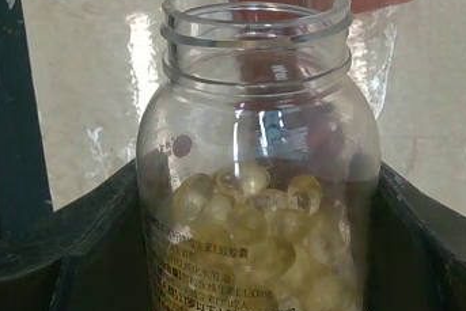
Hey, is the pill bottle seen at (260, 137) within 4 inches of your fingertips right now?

yes

